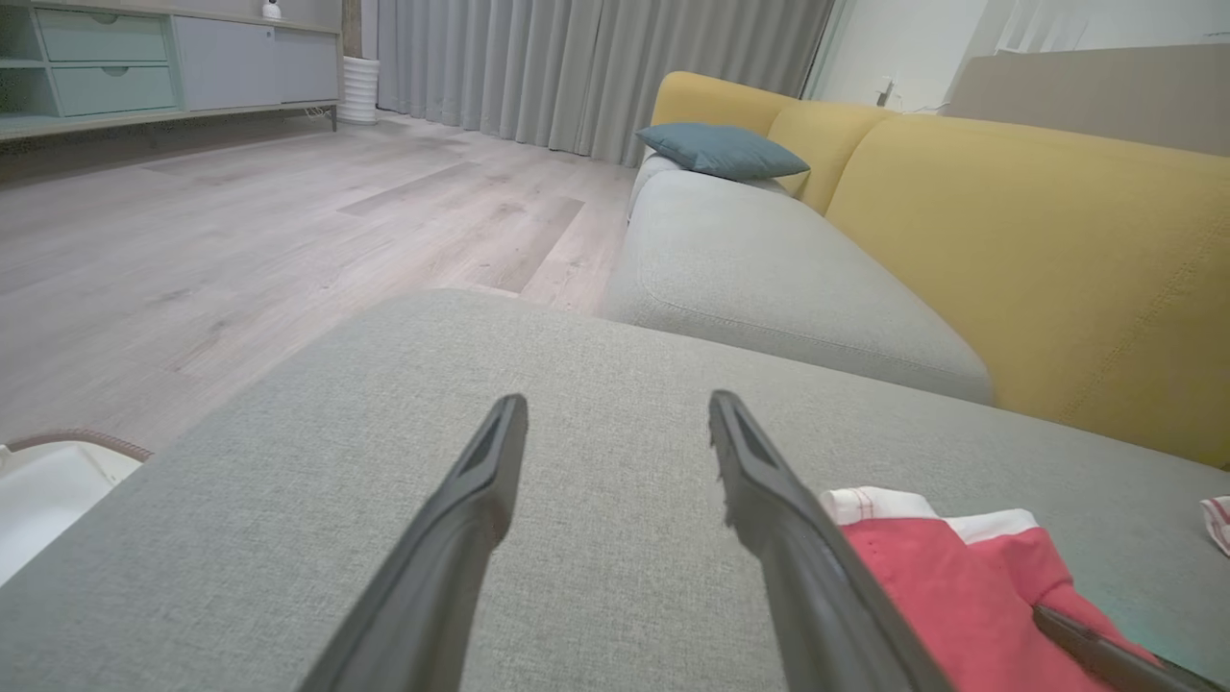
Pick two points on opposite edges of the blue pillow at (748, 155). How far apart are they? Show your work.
True size: about 66.3 cm
Edges: (636, 130), (809, 170)
Size in pixels = sqrt((809 - 636)^2 + (170 - 130)^2) = 178 px
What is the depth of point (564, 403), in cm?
32.2
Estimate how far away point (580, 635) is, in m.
0.196
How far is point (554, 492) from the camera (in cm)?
25.5
